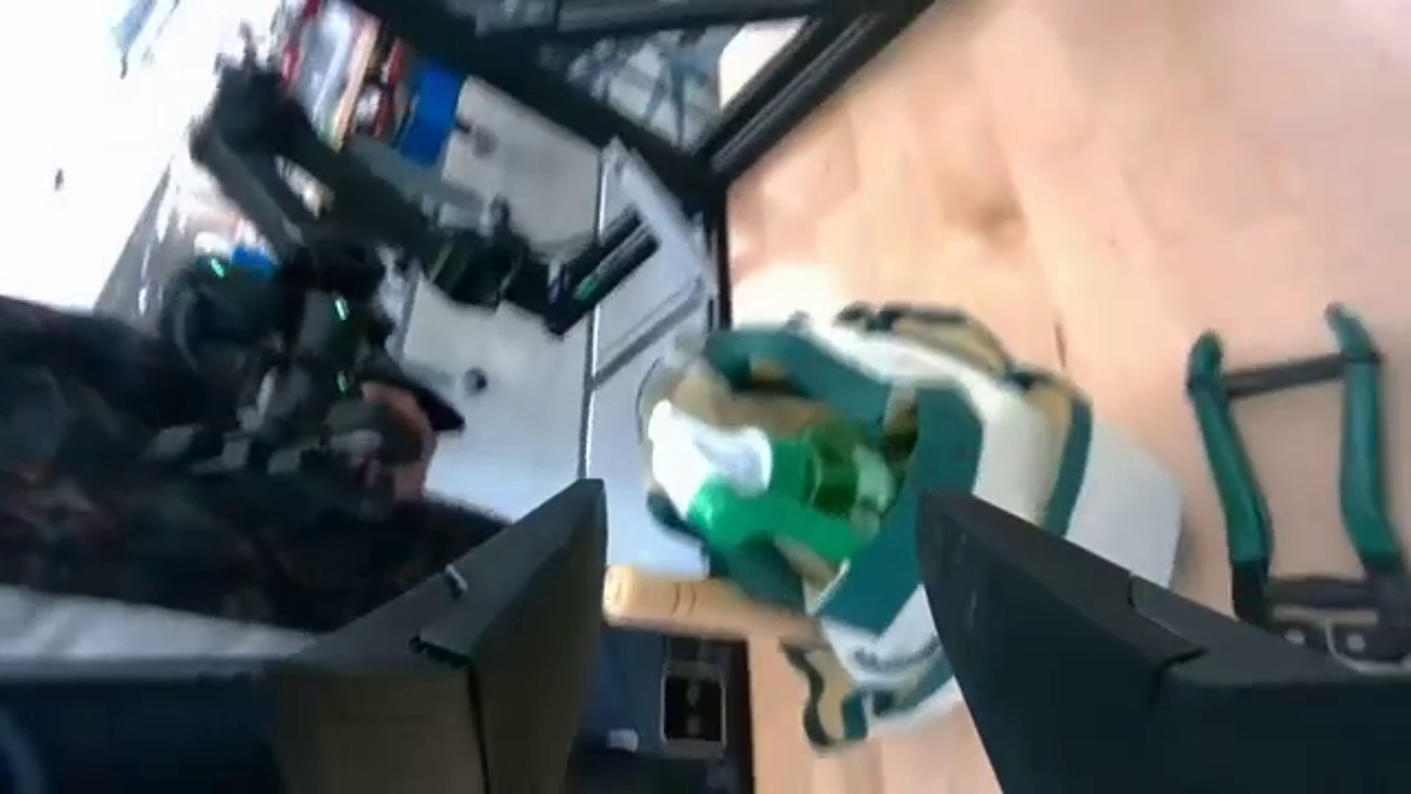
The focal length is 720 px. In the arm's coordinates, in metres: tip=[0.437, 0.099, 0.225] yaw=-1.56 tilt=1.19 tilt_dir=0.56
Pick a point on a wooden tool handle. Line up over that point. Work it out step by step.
Wooden tool handle: pixel (653, 603)
Spot straight below the gripper: (1306, 682)
Offset right in the picture ≈ -0.116 m
Offset up in the picture ≈ 0.021 m
Picture right, in the arm's axes = (cos(yaw), sin(yaw)) = (cos(-1.56), sin(-1.56)) = (0.011, -1.000)
Picture up, in the arm's axes = (-sin(yaw), cos(yaw)) = (1.000, 0.011)
Move = offset right × picture right + offset up × picture up = -0.116 × (0.011, -1.000) + 0.021 × (1.000, 0.011) = (0.020, 0.116) m
Target = tip + move = (0.437, 0.099) + (0.020, 0.116) = (0.457, 0.215) m
Length of the move = √(0.020² + 0.116²) = 0.118 m
Lined up already (within 0.02 m)? 0.118 ≥ 0.02, so no
